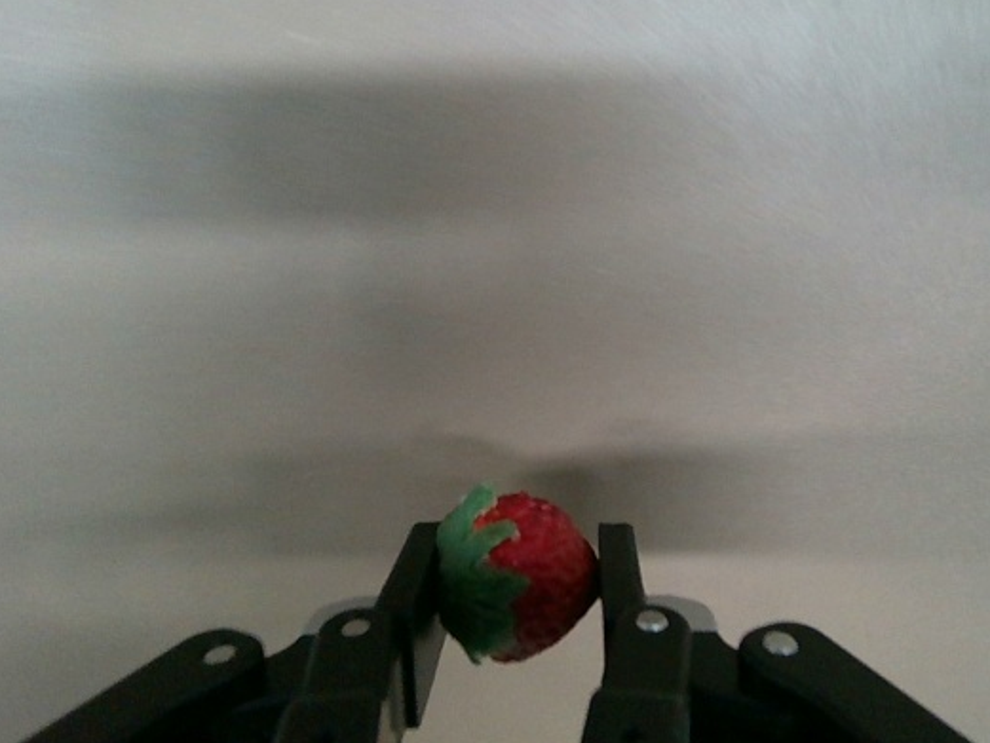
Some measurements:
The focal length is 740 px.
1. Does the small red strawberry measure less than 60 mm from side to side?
yes
